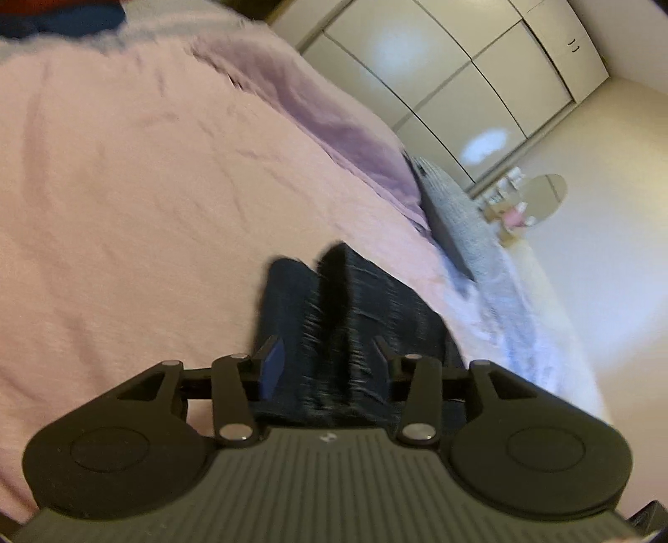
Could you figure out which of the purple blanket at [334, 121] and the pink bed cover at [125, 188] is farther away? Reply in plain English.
When the purple blanket at [334, 121] and the pink bed cover at [125, 188] are compared by camera distance, the farther is the purple blanket.

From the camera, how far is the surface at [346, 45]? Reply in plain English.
The surface at [346, 45] appears at a camera distance of 168.6cm.

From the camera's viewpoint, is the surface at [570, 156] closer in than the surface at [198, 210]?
No.

